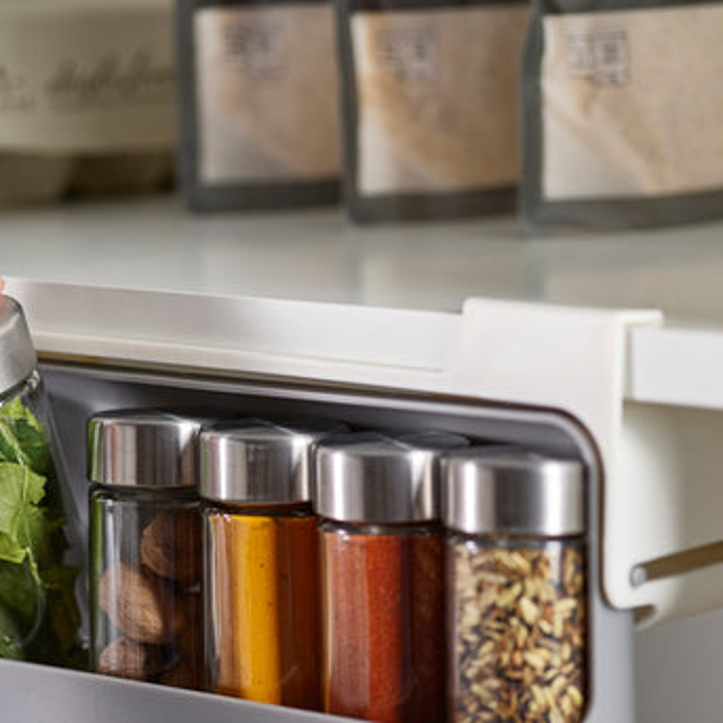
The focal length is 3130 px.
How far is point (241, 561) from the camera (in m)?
0.913
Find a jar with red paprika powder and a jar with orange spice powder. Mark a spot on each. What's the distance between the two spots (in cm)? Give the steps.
Jar with red paprika powder: pixel (380, 580), depth ≈ 88.7 cm
Jar with orange spice powder: pixel (260, 561), depth ≈ 91.0 cm
Offset across the image ≈ 3.4 cm
Depth offset = 91.0 − 88.7 = 2.3 cm
Distance = √(offset across the image² + depth offset²) = √(3.4² + 2.3²) = 4.1 cm
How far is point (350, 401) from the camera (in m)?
0.900
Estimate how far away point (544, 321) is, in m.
0.846
